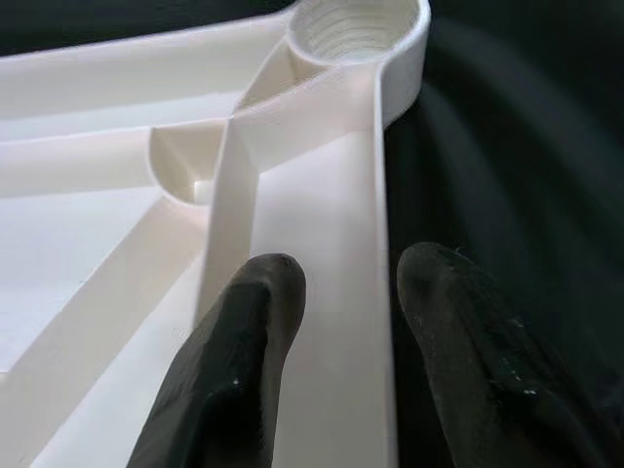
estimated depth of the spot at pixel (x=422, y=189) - 15.6 cm
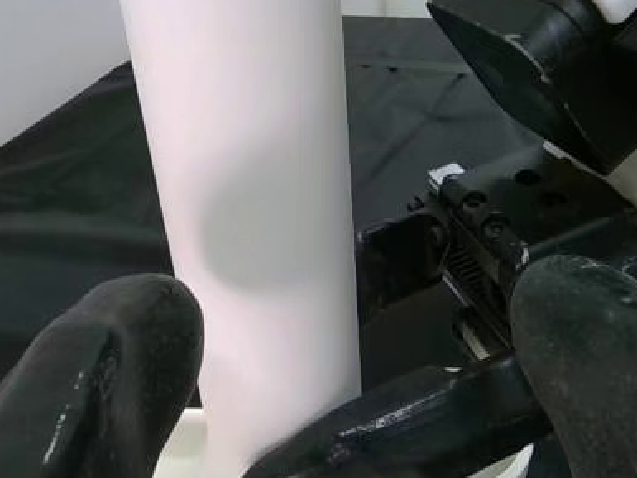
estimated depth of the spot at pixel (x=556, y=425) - 9.1 cm
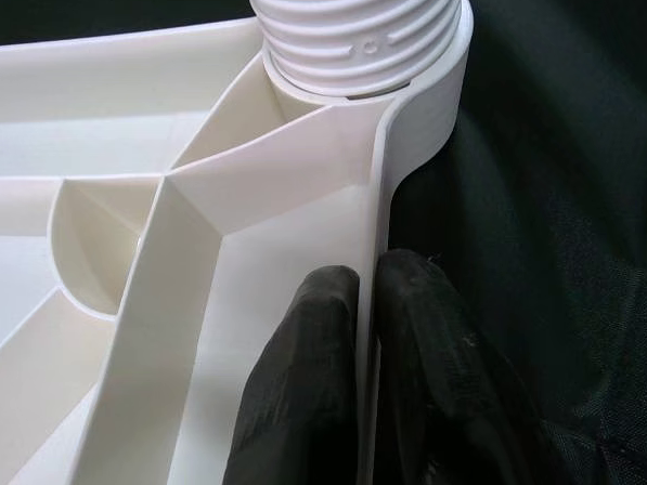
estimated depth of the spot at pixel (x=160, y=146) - 16.2 cm
